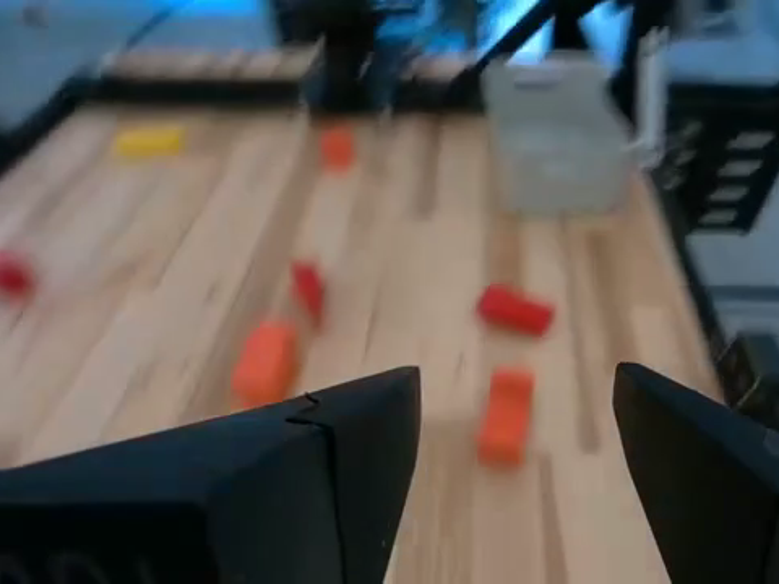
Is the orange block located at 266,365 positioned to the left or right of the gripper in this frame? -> left
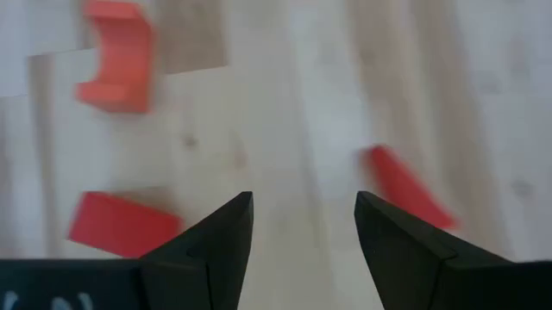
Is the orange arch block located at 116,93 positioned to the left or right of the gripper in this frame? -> left
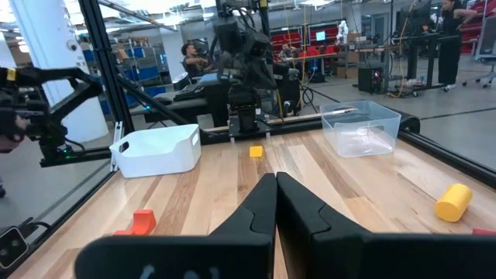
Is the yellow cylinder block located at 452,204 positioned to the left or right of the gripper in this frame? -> right
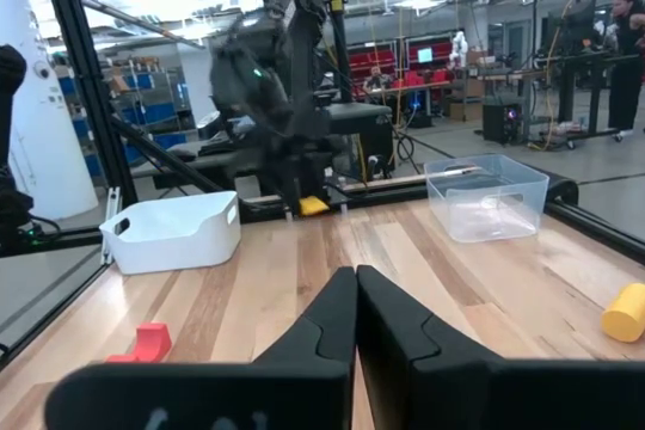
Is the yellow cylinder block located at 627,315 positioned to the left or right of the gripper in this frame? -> right
